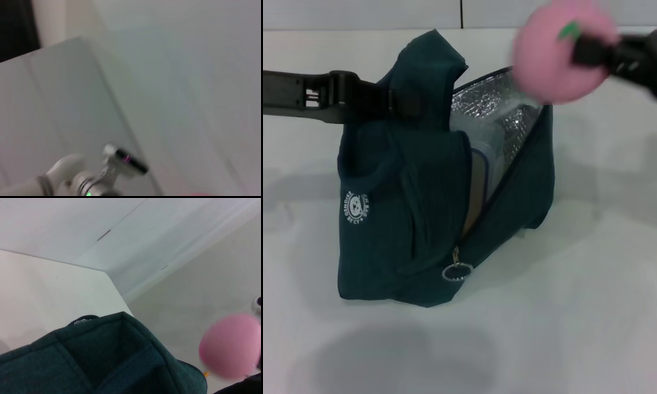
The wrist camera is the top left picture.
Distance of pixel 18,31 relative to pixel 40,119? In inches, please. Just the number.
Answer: 104.8
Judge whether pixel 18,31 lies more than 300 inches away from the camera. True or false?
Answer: false
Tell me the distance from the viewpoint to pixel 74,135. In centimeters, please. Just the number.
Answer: 132.8
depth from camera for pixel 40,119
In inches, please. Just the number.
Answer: 52.0
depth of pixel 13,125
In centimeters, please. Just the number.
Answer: 130.3
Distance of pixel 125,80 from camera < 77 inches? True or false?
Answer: true
